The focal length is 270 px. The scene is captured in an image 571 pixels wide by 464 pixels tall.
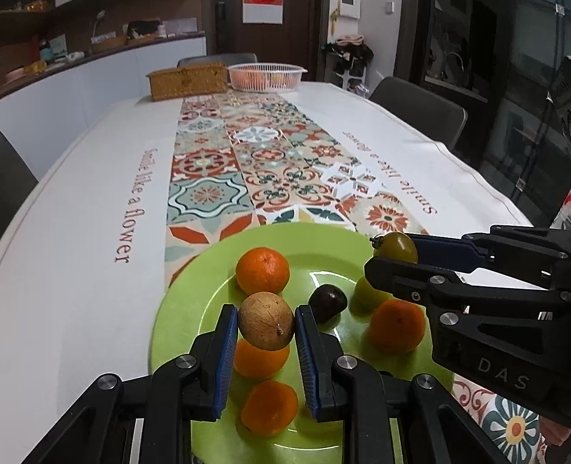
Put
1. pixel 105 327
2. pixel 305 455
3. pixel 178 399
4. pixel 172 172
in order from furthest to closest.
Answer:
pixel 172 172 > pixel 105 327 > pixel 305 455 > pixel 178 399

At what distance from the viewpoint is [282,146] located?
0.432m

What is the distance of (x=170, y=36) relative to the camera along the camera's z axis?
4.384 ft

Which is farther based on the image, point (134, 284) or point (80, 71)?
point (80, 71)

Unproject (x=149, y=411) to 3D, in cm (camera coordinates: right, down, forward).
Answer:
(-3.3, 4.4, 4.8)

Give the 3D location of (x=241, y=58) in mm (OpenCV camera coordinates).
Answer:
(-174, -759, 968)

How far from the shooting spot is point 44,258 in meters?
0.214

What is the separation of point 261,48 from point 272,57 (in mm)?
132

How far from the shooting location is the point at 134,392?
5.9cm

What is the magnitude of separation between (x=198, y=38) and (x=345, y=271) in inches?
69.98

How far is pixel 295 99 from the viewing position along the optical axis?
716mm

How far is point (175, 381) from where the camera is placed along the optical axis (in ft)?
0.203

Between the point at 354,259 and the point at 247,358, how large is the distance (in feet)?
0.423

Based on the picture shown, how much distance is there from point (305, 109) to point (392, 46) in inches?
58.69

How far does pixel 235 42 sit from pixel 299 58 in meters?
0.567

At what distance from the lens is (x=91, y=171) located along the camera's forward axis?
1.195ft

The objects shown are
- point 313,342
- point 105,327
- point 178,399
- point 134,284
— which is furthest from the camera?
point 134,284

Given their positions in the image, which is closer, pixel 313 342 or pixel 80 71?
pixel 313 342

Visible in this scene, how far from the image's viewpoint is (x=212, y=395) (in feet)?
0.203

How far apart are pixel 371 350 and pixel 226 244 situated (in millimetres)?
145

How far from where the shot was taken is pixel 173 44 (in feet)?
4.153

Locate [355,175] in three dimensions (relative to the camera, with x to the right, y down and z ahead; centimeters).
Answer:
(10.4, -8.4, 37.6)

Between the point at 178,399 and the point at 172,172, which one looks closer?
the point at 178,399
